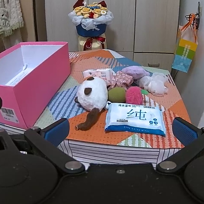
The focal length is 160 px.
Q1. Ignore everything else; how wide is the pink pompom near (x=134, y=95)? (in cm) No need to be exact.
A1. 4 cm

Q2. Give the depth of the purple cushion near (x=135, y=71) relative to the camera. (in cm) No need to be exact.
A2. 43 cm

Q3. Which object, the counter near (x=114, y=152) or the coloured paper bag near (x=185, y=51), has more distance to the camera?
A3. the coloured paper bag

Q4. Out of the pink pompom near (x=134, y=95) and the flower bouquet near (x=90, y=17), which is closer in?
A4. the pink pompom

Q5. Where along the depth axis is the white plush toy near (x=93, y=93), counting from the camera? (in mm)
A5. 347 mm

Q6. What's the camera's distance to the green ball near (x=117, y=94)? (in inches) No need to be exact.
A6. 15 in

